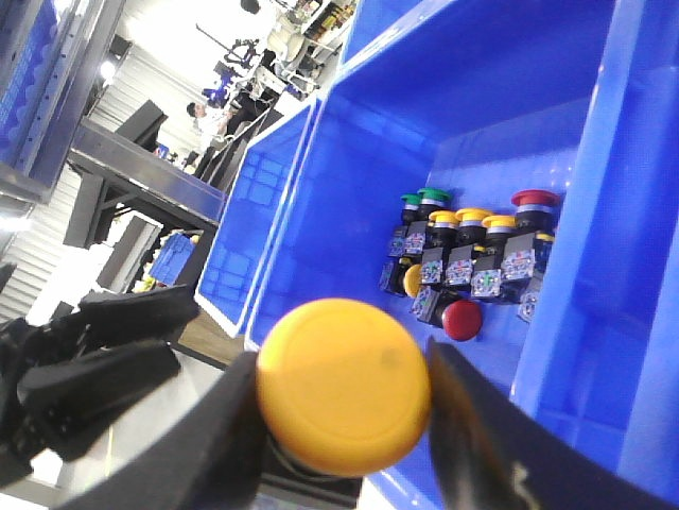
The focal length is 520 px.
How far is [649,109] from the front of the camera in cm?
21.4

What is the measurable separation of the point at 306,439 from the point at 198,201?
1009 mm

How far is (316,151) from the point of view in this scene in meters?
0.607

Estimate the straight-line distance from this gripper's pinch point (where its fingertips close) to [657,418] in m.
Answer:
0.103

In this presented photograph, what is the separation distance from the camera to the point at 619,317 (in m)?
0.211

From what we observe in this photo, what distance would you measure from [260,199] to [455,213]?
59.7 centimetres

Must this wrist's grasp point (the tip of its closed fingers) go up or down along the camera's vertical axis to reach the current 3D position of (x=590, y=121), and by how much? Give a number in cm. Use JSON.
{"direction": "up", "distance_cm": 8.3}

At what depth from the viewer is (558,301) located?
0.206 metres

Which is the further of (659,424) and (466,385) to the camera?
(659,424)

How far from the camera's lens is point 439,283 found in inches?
20.74

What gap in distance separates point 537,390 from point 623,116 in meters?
0.114

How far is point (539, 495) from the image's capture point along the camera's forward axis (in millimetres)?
62

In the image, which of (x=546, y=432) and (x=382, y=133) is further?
(x=382, y=133)

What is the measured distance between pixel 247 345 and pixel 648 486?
17.91 inches

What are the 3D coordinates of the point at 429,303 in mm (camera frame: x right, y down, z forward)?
(93, 60, 521)

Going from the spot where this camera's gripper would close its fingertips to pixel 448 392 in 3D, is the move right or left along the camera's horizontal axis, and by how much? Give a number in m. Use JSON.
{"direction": "right", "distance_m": 0.017}

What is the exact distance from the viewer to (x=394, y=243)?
62.5 centimetres

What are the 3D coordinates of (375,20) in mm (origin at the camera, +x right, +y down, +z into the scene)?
(46, -266, 631)

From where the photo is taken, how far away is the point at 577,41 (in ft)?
1.273

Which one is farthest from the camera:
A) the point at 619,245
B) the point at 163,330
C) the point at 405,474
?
the point at 163,330

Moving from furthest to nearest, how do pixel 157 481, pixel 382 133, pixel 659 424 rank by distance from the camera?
pixel 382 133 > pixel 659 424 > pixel 157 481

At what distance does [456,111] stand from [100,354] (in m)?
0.434

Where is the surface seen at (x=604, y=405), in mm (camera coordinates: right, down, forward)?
(109, 66, 215)

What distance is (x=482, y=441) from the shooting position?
77mm

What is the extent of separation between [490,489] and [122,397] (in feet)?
0.797

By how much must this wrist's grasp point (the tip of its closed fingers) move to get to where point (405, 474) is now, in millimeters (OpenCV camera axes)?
(31, 82, 143)

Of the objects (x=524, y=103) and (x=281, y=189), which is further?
(x=281, y=189)
